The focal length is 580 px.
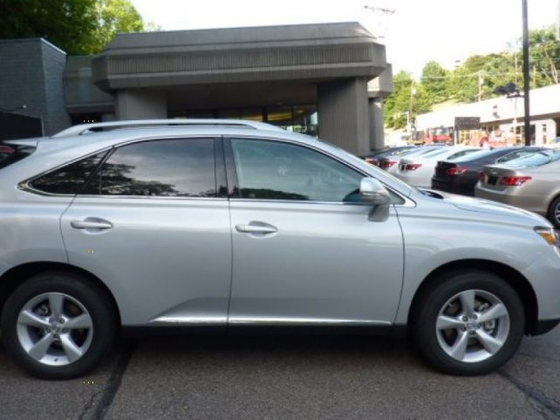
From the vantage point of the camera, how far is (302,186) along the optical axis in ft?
13.2

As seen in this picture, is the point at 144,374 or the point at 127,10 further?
the point at 127,10

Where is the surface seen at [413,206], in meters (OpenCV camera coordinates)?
(0.91, -0.03, 4.03)

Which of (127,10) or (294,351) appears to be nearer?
(294,351)

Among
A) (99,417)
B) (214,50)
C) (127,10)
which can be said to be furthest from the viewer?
(127,10)

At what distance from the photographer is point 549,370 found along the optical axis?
4.22 m

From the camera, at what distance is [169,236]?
3.81 m

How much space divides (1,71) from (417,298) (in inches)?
1075

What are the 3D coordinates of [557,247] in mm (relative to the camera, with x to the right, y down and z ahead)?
(1982, 264, 4231)

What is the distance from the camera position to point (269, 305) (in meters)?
3.90

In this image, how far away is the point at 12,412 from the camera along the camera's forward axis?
3.46 meters

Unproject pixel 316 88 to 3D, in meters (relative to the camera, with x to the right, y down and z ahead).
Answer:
(1.59, -5.38, 25.73)

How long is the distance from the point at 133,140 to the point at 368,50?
61.4ft

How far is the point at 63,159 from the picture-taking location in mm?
3995

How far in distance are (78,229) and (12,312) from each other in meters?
0.71

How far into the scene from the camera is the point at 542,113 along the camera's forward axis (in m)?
53.3

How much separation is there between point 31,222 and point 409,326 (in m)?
2.66

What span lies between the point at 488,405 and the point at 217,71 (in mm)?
19390

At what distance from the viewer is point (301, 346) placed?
4.62 meters

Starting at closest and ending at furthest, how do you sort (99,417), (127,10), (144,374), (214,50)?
(99,417), (144,374), (214,50), (127,10)

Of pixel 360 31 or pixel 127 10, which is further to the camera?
pixel 127 10

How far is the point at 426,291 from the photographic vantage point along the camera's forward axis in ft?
13.2

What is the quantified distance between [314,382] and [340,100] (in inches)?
776
